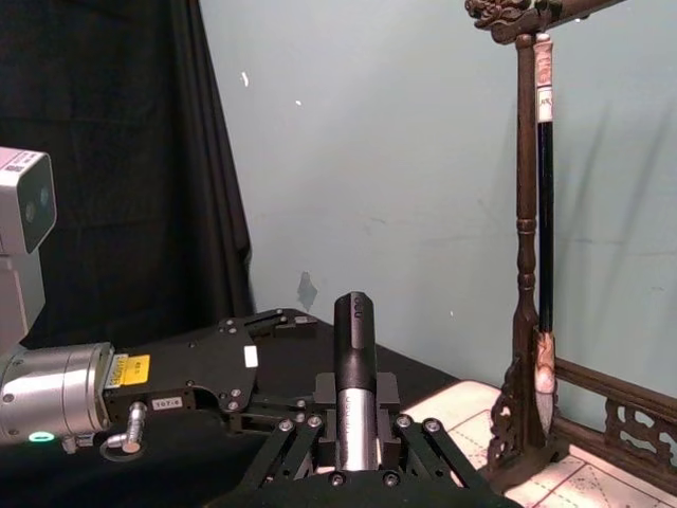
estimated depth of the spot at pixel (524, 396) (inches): 12.2
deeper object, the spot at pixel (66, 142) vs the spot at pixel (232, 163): spot at pixel (232, 163)
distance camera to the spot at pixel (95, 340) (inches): 31.9
